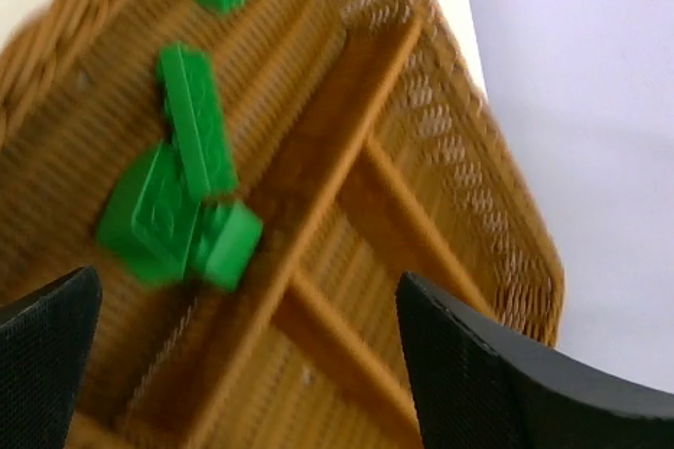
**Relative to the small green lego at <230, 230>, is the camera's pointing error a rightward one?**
yes

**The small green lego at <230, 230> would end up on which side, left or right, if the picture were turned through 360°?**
left

